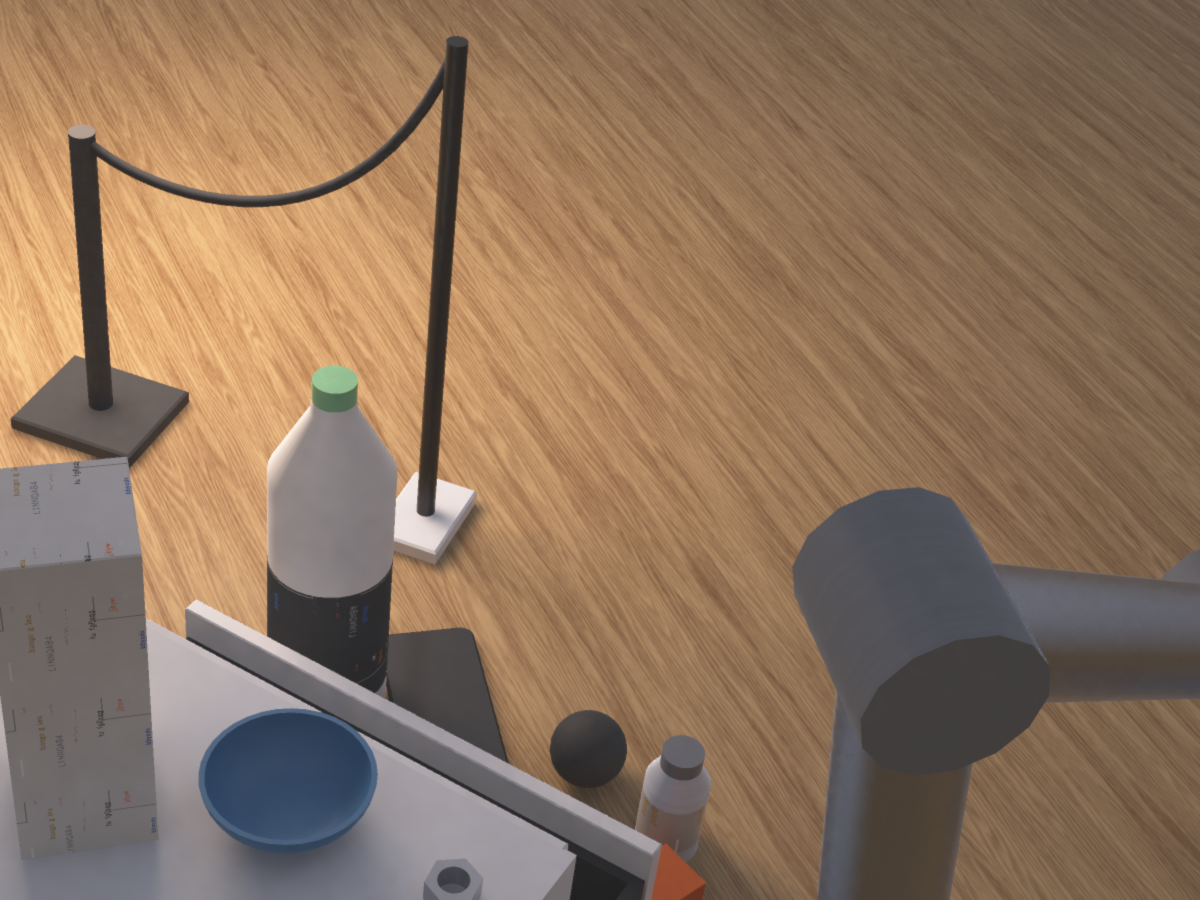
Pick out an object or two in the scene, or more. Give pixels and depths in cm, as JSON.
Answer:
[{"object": "bottle", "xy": [675, 796], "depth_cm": 133.9}, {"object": "box", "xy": [75, 658], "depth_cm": 88.5}]

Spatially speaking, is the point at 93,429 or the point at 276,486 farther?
the point at 93,429

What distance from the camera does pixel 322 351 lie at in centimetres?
179.9

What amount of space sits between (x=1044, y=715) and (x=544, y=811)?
49.1 centimetres

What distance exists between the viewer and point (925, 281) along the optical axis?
1999 mm

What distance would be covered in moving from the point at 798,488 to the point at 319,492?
0.57 m

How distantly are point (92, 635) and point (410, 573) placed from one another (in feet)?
2.33

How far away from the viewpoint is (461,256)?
1943 mm

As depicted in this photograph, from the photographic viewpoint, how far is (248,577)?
1561 mm

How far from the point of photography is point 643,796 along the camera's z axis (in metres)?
1.36

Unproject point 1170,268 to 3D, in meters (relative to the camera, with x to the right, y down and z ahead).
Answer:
(0.608, -0.194, 2.069)

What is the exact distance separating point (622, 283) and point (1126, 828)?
2.483 ft

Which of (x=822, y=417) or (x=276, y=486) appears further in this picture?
(x=822, y=417)

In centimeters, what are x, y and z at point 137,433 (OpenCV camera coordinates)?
(-39.5, -1.4, 165.9)

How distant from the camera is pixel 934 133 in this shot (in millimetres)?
2239

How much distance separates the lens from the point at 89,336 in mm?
1626

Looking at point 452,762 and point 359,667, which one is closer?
point 452,762

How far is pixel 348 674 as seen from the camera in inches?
54.64
